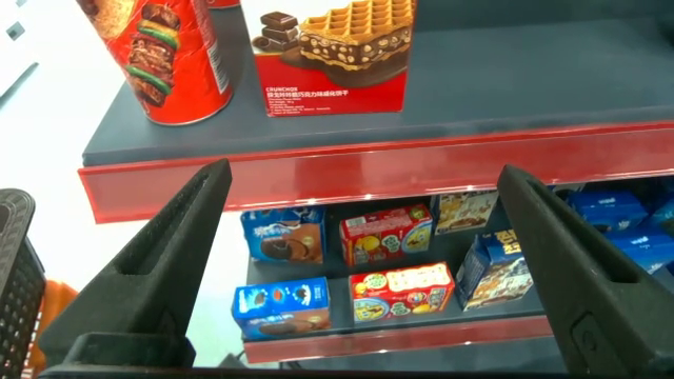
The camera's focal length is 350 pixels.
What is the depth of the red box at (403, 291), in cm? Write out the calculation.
Actual size ≈ 14.4 cm
Edge pixels: (353, 299), (454, 285)
Size in the image = sqrt((454 - 353)^2 + (299 - 285)^2) = 102 px
Depth = focal length * actual size / size in the image = 350 * 14.4 / 102 = 49.4 cm
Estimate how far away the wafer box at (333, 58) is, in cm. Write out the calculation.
Actual size ≈ 9.2 cm
Edge pixels: (255, 58), (408, 58)
Size in the image = 408 - 255 = 153 px
Depth = focal length * actual size / size in the image = 350 * 9.2 / 153 = 21.0 cm
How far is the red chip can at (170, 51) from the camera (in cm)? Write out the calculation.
Actual size ≈ 6.1 cm
Edge pixels: (120, 66), (215, 38)
Size in the image = sqrt((215 - 120)^2 + (66 - 38)^2) = 99 px
Depth = focal length * actual size / size in the image = 350 * 6.1 / 99 = 21.6 cm
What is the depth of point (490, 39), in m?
0.304
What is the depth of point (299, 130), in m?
0.229
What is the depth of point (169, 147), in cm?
22.8
